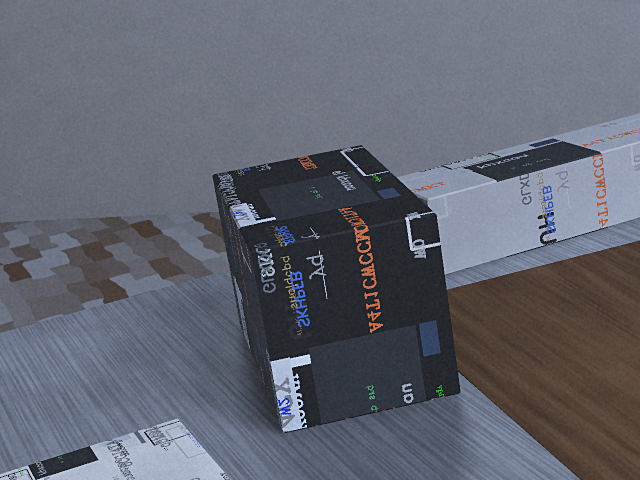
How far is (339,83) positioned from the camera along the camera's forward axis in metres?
3.202

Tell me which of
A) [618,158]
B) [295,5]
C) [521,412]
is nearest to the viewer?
[521,412]

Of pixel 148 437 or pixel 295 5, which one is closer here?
pixel 148 437

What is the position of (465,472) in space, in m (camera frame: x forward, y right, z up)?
(0.440, 0.048, -0.076)

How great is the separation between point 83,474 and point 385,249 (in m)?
0.135

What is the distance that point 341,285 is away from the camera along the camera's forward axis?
18.80 inches

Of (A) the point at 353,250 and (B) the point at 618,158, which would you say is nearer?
(A) the point at 353,250

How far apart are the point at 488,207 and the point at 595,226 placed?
6.1 cm

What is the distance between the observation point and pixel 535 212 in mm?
634

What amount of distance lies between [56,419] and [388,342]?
5.60 inches

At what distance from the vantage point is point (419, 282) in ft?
1.584

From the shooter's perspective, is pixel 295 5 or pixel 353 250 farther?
pixel 295 5

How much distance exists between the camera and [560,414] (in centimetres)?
46.8

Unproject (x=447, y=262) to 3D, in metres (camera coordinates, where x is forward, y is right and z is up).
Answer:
(0.622, 0.059, -0.010)

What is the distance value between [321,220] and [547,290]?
13.9cm

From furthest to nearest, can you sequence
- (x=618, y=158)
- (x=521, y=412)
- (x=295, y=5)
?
(x=295, y=5) > (x=618, y=158) > (x=521, y=412)

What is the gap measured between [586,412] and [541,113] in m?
2.648

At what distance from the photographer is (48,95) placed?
3487mm

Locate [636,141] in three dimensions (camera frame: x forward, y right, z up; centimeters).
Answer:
(64.9, 15.3, 4.8)

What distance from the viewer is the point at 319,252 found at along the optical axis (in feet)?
1.550

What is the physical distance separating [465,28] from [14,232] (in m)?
1.323

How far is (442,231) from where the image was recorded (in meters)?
0.618

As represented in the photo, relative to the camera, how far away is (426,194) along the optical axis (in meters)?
0.618
